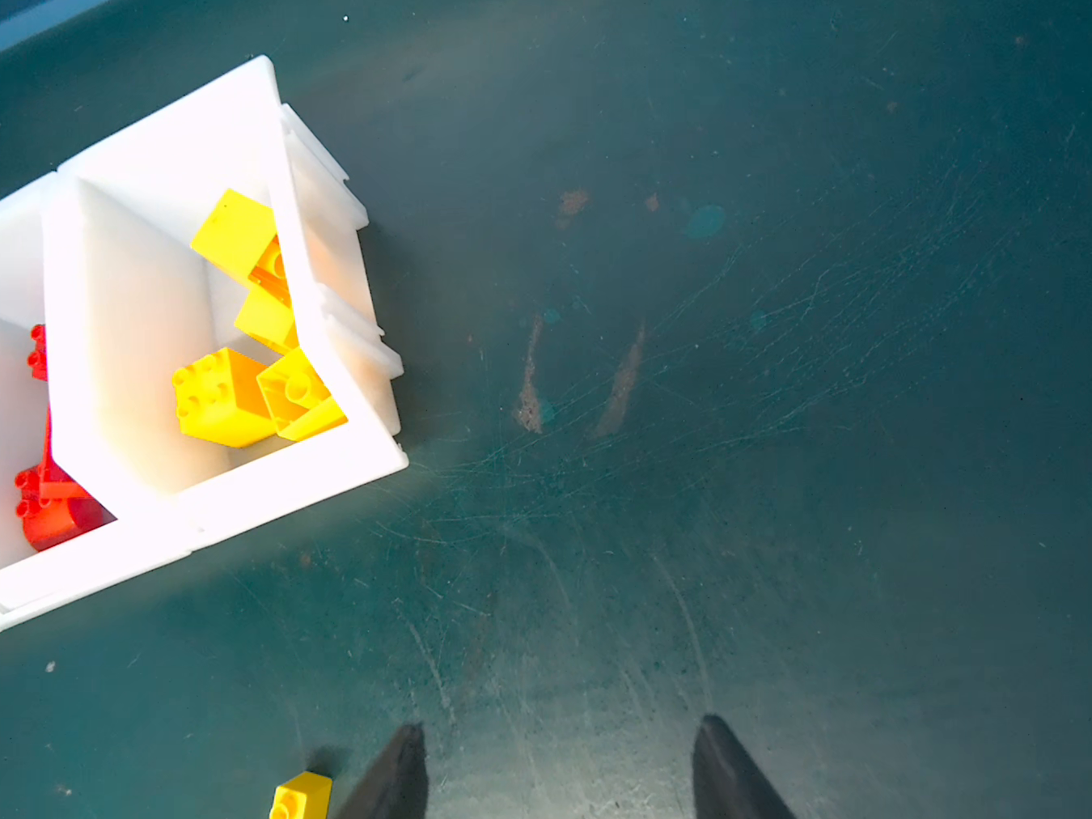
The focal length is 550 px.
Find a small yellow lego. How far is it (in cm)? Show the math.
Position in the image: (223, 412)
Endpoints: (214, 353), (230, 446)
Size in pixels = √((230 - 214)² + (446 - 353)²) = 94 px
Real size ≈ 4.6 cm
Distance = focal length · real size / size in pixels = 550 · 4.6 / 94 = 26.9 cm
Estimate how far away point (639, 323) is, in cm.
26.5
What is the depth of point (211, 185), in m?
0.287
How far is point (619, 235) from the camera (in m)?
0.276
